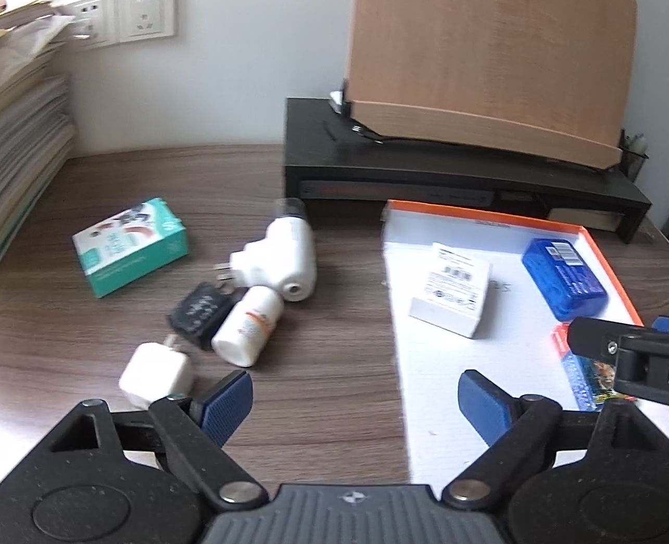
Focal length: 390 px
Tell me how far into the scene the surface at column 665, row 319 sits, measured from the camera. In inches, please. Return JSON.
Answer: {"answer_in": 6.4}
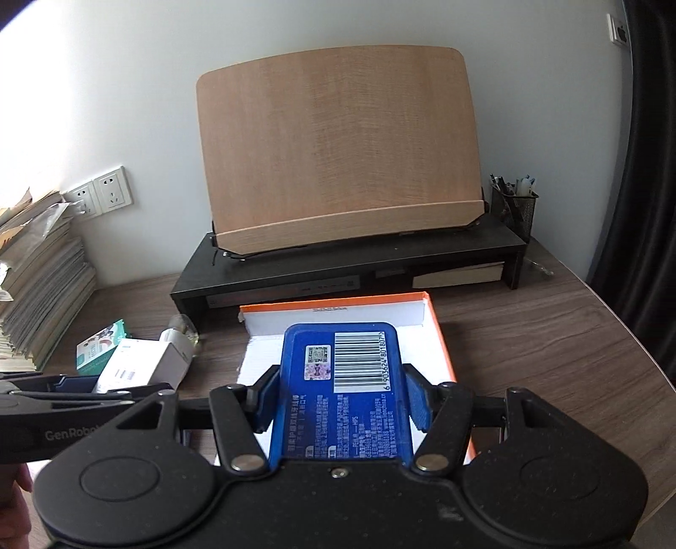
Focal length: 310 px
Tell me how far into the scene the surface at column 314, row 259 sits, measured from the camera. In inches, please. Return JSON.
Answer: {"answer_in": 15.7}
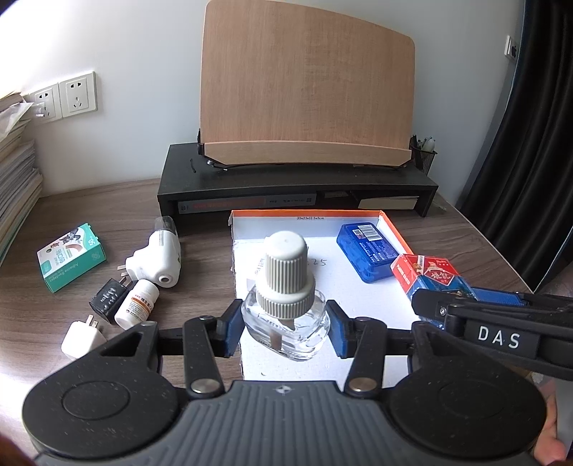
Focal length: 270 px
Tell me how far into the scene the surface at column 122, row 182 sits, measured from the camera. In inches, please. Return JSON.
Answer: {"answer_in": 19.0}
